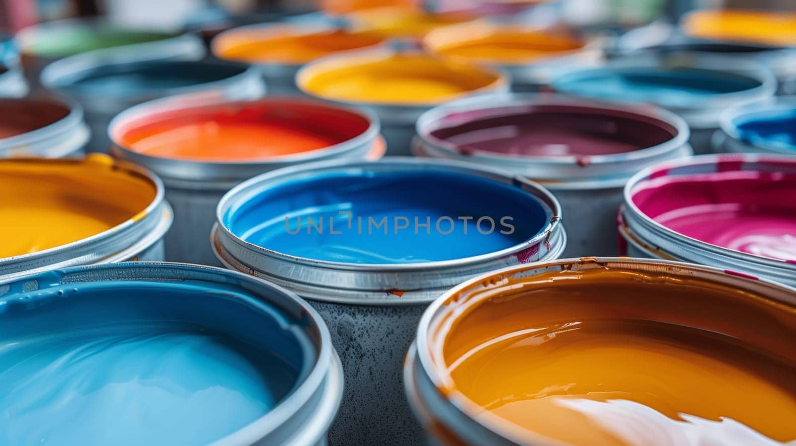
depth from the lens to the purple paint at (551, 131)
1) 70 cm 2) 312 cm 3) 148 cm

1

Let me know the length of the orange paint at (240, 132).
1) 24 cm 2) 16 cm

2

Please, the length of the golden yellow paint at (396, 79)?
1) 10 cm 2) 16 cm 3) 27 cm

2

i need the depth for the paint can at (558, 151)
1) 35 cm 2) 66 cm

2

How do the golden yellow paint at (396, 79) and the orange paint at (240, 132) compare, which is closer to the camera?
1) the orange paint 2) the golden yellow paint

1

